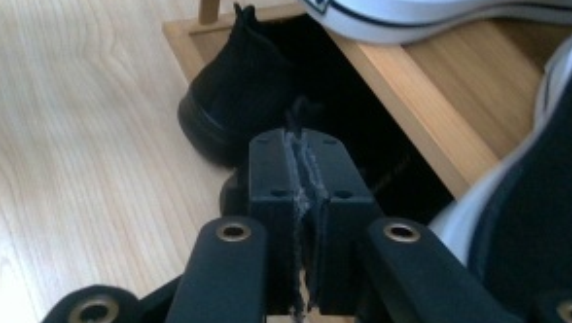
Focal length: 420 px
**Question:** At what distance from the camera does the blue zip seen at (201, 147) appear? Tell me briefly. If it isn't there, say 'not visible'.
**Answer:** not visible

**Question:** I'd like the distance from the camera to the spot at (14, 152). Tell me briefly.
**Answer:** From the lens, the spot at (14, 152) is about 31.0 centimeters away.

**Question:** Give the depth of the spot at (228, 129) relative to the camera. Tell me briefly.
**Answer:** Seen from the camera, the spot at (228, 129) lies at a depth of 30.7 centimeters.

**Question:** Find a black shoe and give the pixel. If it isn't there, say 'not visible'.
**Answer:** (242, 94)

